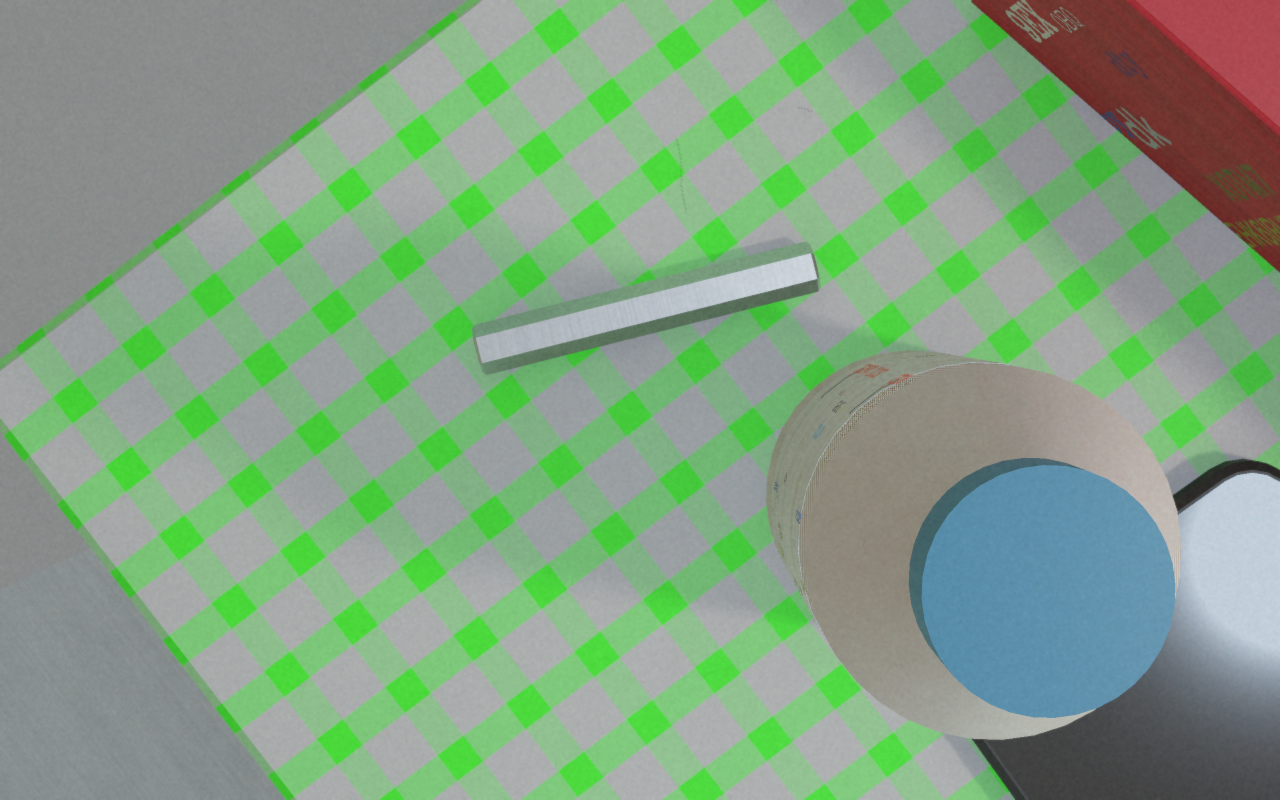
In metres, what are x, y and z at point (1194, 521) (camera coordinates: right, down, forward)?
(0.096, 0.021, 0.405)

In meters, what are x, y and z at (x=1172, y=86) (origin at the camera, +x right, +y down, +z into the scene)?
(0.081, -0.048, 0.354)

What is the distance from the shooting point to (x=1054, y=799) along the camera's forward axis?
0.407 metres

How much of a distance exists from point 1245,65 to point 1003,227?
8.4 centimetres

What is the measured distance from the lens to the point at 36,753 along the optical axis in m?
0.948

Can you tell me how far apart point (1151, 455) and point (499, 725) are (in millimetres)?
146

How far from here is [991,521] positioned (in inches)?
10.80

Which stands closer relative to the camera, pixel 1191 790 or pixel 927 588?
pixel 927 588

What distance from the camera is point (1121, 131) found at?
0.407 m

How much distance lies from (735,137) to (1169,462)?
0.096 metres

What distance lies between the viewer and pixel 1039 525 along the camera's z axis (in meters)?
0.274

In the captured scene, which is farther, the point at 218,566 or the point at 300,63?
the point at 300,63

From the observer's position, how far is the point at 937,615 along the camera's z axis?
27.5 centimetres

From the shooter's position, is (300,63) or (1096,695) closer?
(1096,695)

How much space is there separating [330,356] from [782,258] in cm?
8.2

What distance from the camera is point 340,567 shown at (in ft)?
1.354

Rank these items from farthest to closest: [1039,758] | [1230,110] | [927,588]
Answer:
[1039,758] > [1230,110] > [927,588]

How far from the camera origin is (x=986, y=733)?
315 mm

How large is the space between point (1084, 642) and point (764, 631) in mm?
142

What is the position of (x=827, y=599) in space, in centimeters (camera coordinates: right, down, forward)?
(2.5, 2.7, 31.3)

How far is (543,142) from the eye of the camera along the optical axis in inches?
16.13

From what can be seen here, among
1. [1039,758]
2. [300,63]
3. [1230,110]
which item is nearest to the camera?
[1230,110]

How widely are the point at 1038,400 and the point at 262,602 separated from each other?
0.164 meters
